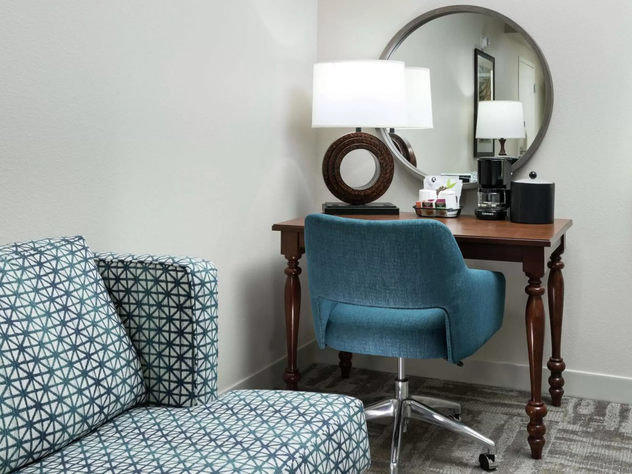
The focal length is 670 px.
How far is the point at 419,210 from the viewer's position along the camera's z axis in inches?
99.1

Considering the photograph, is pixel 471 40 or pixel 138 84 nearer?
pixel 138 84

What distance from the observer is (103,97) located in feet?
5.89

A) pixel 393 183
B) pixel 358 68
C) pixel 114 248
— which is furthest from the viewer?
pixel 393 183

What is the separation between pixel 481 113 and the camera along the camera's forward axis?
2.64 metres

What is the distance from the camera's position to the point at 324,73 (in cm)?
243

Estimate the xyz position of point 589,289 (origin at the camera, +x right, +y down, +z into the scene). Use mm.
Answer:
(1049, 202, 2558)

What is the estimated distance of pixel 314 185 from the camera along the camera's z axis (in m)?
2.99

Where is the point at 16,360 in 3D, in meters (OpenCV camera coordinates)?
(-0.52, 0.21, 1.17)

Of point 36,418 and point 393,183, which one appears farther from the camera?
point 393,183

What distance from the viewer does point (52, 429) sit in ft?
3.91

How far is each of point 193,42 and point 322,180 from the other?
1.01 meters

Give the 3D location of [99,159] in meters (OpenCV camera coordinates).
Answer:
(-0.57, -0.21, 1.79)

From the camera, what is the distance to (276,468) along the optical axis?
3.80 ft

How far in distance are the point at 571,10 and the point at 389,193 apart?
3.24ft

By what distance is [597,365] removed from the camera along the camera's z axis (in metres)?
2.57

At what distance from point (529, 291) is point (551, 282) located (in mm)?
427

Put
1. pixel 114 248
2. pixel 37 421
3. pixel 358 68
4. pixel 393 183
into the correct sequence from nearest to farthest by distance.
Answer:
pixel 37 421, pixel 114 248, pixel 358 68, pixel 393 183

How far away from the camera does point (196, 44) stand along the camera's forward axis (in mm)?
2138

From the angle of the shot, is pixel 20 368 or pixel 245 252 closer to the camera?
pixel 20 368

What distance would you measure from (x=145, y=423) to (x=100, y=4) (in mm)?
1093

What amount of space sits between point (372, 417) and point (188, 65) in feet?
4.09

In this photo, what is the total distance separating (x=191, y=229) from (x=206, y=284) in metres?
0.74
